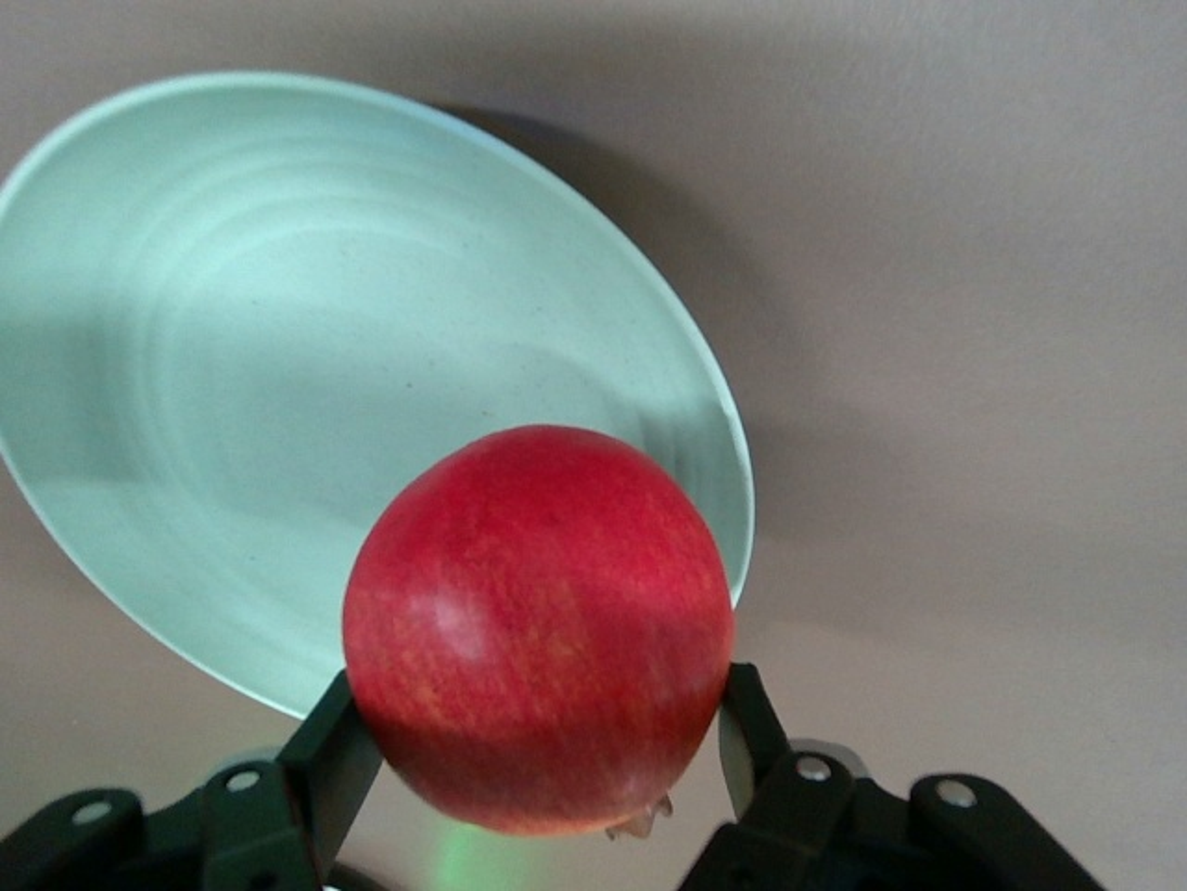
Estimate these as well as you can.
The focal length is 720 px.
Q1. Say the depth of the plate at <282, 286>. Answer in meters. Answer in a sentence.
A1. The plate at <282, 286> appears at a camera distance of 0.194 meters.

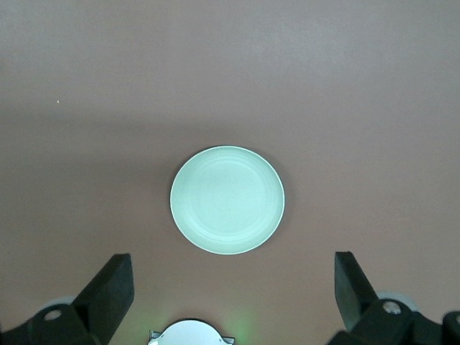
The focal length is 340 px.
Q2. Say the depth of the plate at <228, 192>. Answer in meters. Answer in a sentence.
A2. The plate at <228, 192> appears at a camera distance of 0.686 meters.

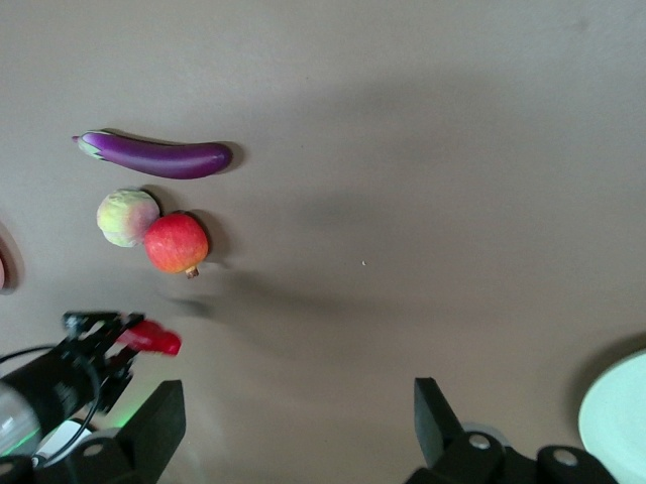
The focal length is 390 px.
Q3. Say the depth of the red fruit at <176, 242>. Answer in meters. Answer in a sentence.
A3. The red fruit at <176, 242> appears at a camera distance of 0.487 meters.

